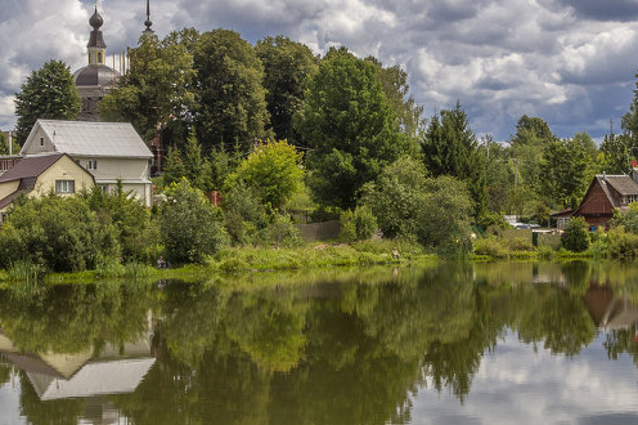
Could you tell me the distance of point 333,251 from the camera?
52230 mm

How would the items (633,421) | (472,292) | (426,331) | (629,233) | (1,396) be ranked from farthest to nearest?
(629,233)
(472,292)
(426,331)
(1,396)
(633,421)

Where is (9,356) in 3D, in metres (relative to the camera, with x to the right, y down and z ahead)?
(-6.97, 3.24, 22.09)

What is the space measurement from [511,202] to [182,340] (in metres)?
55.5

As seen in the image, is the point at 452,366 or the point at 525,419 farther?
the point at 452,366

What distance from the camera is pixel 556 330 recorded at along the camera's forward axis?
2547 cm

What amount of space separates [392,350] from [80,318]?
36.2 feet

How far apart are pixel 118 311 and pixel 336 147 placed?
3115 centimetres

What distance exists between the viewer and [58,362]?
21.0 meters

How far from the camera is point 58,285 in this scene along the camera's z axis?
1599 inches

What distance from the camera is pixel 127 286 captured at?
1559 inches

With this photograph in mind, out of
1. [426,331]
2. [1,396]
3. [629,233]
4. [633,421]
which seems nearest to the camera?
[633,421]

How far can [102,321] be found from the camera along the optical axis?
28.0 meters

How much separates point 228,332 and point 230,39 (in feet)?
160

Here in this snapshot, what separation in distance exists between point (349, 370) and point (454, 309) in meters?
11.9

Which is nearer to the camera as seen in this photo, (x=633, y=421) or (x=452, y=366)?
(x=633, y=421)

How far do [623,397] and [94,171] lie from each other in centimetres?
5006

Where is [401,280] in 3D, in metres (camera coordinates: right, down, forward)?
(3.71, 3.01, 42.70)

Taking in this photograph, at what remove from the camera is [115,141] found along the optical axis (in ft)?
210

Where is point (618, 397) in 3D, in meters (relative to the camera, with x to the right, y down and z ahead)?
(5.21, 3.22, 16.52)

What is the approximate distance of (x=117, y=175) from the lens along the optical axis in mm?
63449

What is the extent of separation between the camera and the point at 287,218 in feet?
185

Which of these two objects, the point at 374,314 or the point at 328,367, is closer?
the point at 328,367
